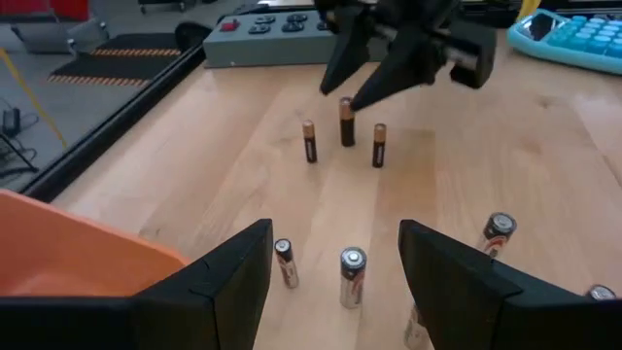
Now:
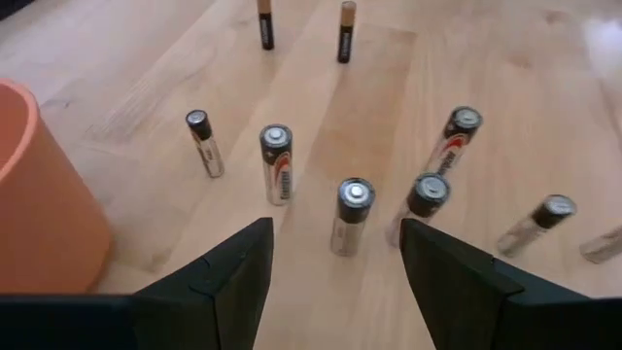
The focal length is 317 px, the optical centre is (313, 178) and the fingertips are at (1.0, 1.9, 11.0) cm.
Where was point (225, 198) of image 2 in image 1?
[306, 306]
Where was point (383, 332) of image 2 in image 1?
out of view
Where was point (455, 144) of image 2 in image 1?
[496, 243]
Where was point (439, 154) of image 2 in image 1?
[484, 250]
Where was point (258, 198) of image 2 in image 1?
[333, 304]
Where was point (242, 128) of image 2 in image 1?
[306, 238]
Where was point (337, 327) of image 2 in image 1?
out of view
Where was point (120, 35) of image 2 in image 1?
[187, 164]
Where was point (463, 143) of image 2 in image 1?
[503, 242]
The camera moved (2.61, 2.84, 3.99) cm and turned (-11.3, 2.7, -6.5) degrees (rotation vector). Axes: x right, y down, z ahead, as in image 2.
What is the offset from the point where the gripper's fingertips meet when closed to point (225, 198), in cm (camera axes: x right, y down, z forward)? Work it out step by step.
Match in image 1: (306, 306)
Lens distortion: small
With the camera's turn undone = (306, 306) rotated by (11.3, -2.7, 6.5) degrees = (282, 236)
Shift in x = 282 − 225 = 57 px
Pixels from centre = 282 − 313 = -31 px
Depth = (focal length × move right − pixels from centre × move ahead) / shift = (317 × 2.61 − (-31) × 3.99) / 57 = (827.37 − (-123.69)) / 57 = 951.06 / 57 = 16.7 cm
Right of the camera = (x − centre x) × depth / focal length = (225 − 313) × 16.7 / 317 = -4.6 cm
Down from the camera = (y − centre y) × depth / focal length = (198 − 178) × 16.7 / 317 = 1.1 cm
Offset = (right, down, depth) − fingertips = (-4.6, 1.1, 16.7) − (1.0, 1.9, 11.0) = (-5.6, -0.8, 5.7) cm
Is that point where the fingertips would close? no
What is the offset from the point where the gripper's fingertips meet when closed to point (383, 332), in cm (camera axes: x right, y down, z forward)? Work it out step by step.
Match in image 1: out of view, so can't triangulate
Depth ≈ 13.6 cm
Right of the camera = (x − centre x) × depth / focal length = (383 − 313) × 13.6 / 317 = 3.0 cm
Down from the camera = (y − centre y) × depth / focal length = (332 − 178) × 13.6 / 317 = 6.6 cm
Offset = (right, down, depth) − fingertips = (3.0, 6.6, 13.6) − (1.0, 1.9, 11.0) = (2.0, 4.7, 2.6) cm
Is that point where the fingertips would close? no
